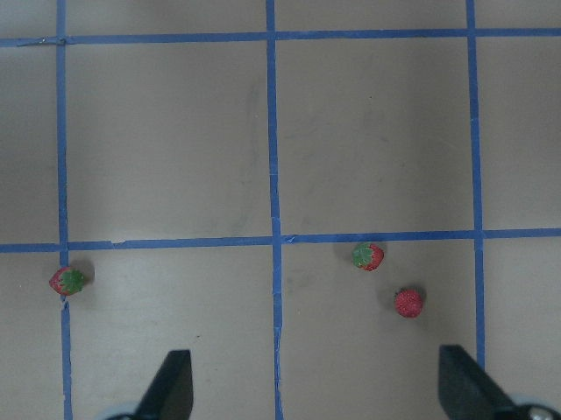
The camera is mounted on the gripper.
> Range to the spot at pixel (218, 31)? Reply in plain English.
Estimated at 18.2 inches.
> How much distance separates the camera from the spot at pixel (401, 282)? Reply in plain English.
18.6 inches from the camera.
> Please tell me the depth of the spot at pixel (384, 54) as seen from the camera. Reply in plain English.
It's about 18.4 inches away.
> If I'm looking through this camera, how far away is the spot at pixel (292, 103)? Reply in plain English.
Approximately 18.3 inches.
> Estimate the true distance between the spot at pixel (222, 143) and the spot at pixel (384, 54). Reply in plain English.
~8.3 inches
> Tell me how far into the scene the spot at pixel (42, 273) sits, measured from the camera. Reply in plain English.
Depth: 18.2 inches.
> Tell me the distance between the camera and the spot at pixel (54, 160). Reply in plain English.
About 18.2 inches.
